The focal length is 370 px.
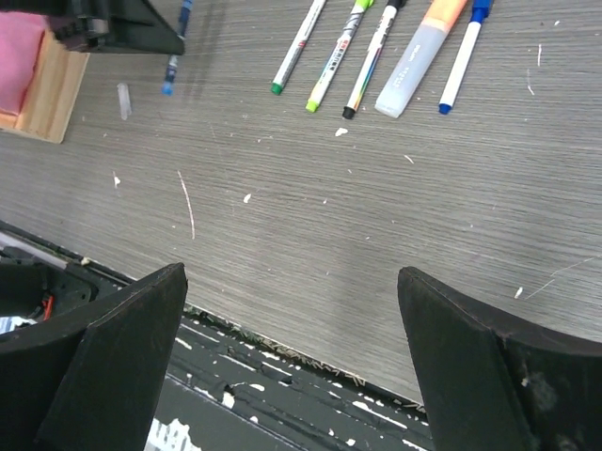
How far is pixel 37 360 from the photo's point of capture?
6.5 centimetres

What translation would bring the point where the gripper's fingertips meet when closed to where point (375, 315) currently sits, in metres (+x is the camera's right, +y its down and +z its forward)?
(0.064, 0.048, 0.135)

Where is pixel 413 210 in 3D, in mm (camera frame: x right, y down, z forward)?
(90, -15, 284)

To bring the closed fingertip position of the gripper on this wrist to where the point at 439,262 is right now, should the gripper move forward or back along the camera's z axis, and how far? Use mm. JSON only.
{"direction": "forward", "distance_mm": 121}

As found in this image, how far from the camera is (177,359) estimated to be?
0.358m

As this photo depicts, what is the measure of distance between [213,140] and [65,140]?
254 mm

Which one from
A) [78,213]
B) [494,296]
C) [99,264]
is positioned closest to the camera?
[494,296]

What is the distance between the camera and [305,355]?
30.6 cm

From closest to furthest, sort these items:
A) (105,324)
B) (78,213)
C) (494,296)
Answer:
(105,324) < (494,296) < (78,213)

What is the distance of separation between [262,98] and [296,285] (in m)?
0.185

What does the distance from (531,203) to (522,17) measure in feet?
0.462

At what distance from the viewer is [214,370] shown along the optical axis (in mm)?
338

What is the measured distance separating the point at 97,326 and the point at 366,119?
10.87 inches

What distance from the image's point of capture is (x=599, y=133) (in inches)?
9.44

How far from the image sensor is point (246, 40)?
382 millimetres

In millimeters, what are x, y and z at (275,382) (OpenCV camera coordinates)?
(-18, 130, 311)

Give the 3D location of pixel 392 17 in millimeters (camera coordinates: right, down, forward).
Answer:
(81, -179, 308)

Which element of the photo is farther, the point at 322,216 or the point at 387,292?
the point at 322,216

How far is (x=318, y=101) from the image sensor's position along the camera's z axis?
0.327m

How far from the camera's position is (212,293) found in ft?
1.160

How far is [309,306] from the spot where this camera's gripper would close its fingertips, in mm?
167

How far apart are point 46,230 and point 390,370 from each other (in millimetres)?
465

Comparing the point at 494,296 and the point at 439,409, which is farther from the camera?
the point at 494,296

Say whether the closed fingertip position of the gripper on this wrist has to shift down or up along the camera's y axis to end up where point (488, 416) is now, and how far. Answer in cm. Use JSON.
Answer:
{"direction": "down", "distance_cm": 2.3}

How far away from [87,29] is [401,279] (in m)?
0.285

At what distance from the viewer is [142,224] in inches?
16.07

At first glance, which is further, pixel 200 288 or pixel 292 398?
pixel 200 288
